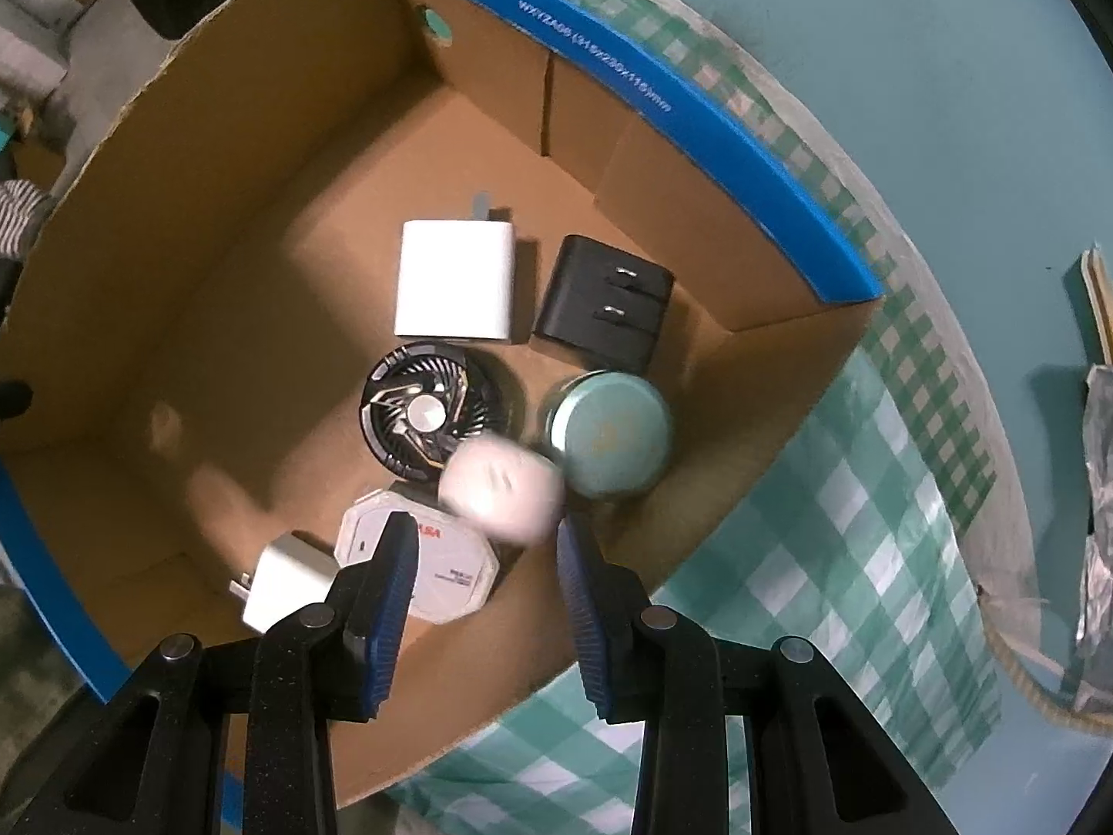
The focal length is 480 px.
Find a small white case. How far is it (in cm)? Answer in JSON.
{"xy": [457, 266], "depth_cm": 18.7}
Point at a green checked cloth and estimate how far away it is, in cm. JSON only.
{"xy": [842, 551], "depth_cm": 20.6}
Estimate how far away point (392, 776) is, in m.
0.11
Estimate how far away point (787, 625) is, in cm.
21.0
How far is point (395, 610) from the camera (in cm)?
8.7
